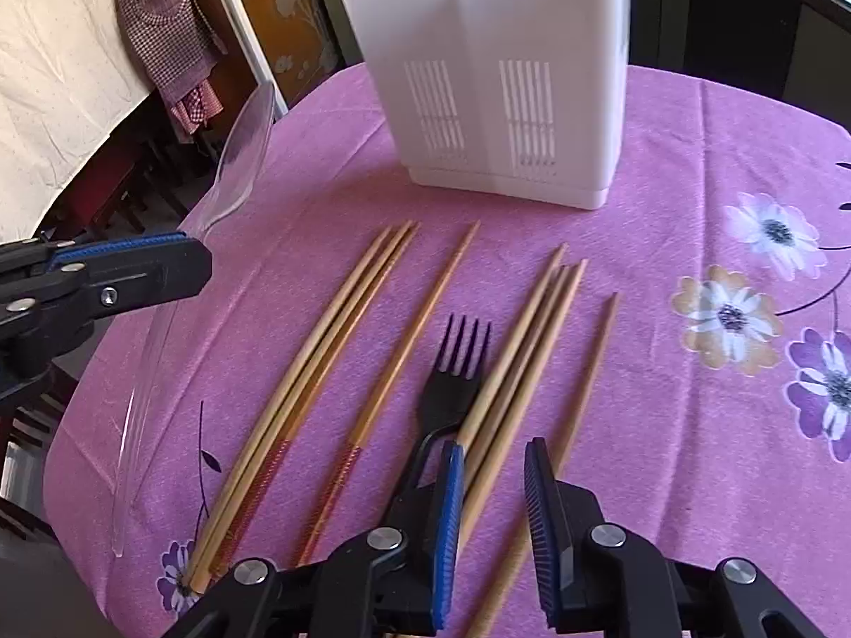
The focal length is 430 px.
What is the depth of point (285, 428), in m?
0.20
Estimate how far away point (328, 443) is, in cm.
19.3
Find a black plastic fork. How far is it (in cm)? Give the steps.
Location: (453, 384)
Opposite edges: (418, 400), (464, 418)
Size in the image = sqrt((464 - 418)^2 + (418 - 400)^2) = 49 px
Physical size ≈ 2.3 cm
Depth = focal length * physical size / size in the image = 430 * 2.3 / 49 = 20.2 cm
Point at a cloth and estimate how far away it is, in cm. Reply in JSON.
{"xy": [738, 428], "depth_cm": 16.8}
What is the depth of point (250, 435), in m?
0.20
